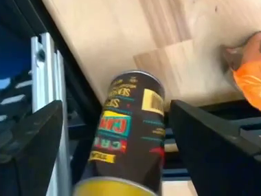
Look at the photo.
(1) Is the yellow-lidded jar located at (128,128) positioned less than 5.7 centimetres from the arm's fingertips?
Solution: yep
